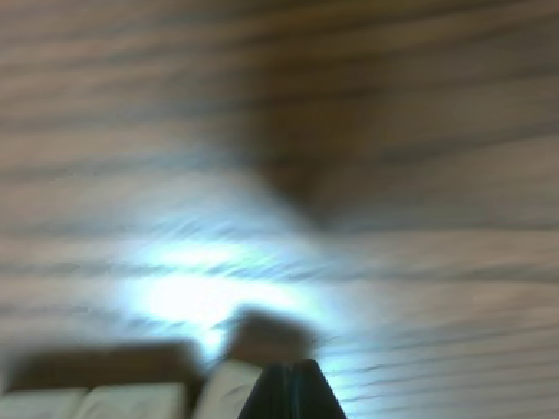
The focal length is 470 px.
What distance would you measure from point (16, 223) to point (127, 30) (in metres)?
0.060

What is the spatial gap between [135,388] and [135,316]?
24 millimetres

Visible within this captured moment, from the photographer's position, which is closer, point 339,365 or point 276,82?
point 276,82

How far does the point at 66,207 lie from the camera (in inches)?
4.93

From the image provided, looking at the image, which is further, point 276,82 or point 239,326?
point 239,326

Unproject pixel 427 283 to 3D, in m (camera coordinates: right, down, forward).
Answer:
(0.041, 0.020, 0.127)

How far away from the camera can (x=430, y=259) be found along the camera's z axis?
4.91 inches

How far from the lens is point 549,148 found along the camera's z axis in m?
0.114

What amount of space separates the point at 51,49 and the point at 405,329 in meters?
0.118

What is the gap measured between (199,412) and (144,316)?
3.2 centimetres

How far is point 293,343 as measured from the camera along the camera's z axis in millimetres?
135

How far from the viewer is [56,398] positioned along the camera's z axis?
0.140 meters

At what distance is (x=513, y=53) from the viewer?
108mm

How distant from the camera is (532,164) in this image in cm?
11.6

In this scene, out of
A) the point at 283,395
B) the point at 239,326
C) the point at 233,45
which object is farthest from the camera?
the point at 239,326

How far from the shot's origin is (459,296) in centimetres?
12.8

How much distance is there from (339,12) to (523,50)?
4.4cm

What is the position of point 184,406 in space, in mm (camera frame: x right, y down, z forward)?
(-28, 59, 137)

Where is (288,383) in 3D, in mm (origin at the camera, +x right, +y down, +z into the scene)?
(2, 31, 82)

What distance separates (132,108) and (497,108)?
89mm

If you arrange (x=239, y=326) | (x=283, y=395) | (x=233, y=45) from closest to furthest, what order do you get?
1. (x=283, y=395)
2. (x=233, y=45)
3. (x=239, y=326)

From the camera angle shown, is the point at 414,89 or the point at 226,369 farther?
the point at 226,369

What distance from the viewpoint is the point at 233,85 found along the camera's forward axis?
11.4cm
